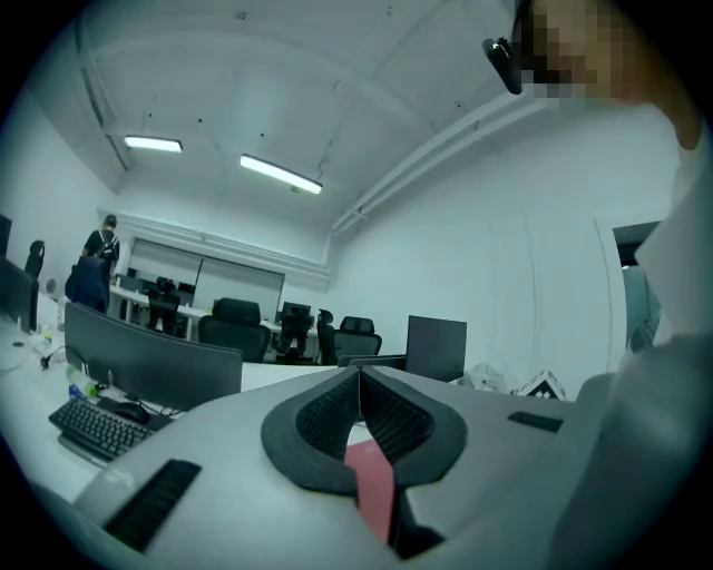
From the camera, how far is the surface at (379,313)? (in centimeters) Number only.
217.4

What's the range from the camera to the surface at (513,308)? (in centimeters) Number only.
92.0

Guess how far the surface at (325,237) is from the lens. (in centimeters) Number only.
353.0

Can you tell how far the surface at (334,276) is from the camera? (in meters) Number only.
3.658

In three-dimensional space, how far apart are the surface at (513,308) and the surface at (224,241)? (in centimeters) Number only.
380.7

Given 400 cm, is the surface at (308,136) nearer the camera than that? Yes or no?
Yes

